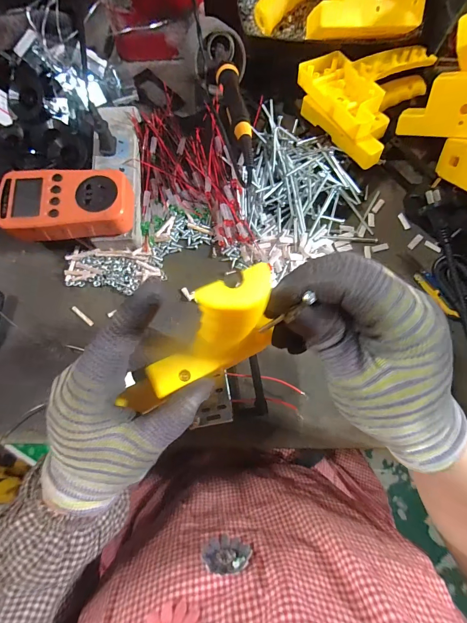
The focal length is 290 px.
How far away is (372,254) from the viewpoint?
353 millimetres

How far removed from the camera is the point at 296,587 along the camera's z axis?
184 mm

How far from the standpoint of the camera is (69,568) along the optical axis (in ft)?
0.619

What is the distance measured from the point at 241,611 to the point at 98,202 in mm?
337

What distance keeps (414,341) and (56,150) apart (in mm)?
408

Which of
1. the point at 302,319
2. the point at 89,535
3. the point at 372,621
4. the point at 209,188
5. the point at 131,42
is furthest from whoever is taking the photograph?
the point at 131,42

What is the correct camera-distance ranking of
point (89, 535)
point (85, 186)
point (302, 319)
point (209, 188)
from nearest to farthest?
point (302, 319) → point (89, 535) → point (85, 186) → point (209, 188)

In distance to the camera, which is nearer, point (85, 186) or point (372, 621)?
point (372, 621)

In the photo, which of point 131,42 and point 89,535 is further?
point 131,42

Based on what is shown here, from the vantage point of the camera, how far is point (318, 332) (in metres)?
0.151

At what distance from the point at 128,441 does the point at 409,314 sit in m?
0.164

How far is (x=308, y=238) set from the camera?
0.341 meters

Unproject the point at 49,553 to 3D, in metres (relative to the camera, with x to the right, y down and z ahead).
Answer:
(-0.114, 0.151, 0.183)

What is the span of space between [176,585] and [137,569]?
0.137 feet

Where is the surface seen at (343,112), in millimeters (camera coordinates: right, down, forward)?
(125, -226, 334)

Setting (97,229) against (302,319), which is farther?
(97,229)

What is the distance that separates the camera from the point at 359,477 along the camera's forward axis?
0.429m

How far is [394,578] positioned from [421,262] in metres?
0.304

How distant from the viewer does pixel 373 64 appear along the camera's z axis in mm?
363

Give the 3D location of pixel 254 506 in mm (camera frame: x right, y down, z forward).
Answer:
(19, 180, 272)

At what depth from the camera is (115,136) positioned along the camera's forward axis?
343 millimetres

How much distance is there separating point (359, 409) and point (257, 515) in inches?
6.64

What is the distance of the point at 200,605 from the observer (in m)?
0.185
